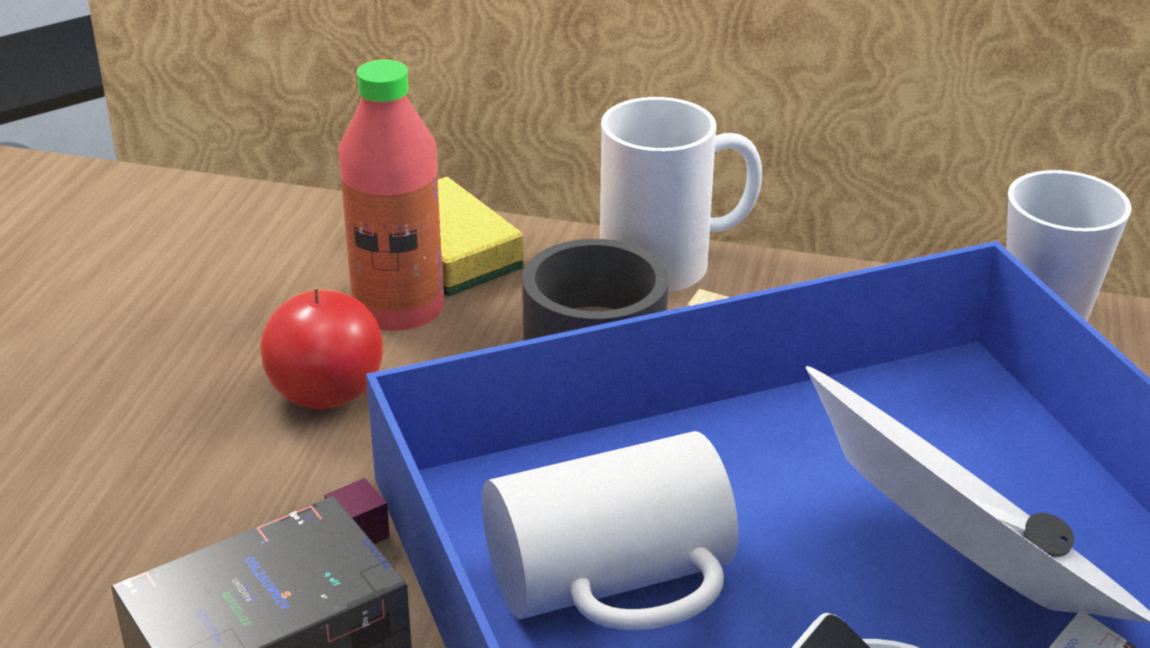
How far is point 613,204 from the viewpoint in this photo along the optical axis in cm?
105.8

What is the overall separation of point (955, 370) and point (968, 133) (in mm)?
390

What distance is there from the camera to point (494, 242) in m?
1.079

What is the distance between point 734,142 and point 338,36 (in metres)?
0.502

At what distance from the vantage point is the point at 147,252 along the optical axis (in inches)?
44.12

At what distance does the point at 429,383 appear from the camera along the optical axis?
0.893m

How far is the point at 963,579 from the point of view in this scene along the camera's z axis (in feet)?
2.799

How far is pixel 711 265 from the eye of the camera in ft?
3.643

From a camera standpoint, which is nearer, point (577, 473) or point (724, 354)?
point (577, 473)

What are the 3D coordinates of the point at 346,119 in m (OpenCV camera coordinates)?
(-0.210, -0.187, 1.478)

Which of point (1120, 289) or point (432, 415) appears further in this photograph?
point (1120, 289)

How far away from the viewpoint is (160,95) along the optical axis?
1.514 meters

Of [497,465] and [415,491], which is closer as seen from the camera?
[415,491]

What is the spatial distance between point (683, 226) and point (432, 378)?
24.1 centimetres

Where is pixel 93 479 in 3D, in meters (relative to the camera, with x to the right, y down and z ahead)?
(-0.275, 0.088, 0.921)

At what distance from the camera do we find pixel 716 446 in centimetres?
94.3

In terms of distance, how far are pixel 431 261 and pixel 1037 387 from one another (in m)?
0.384
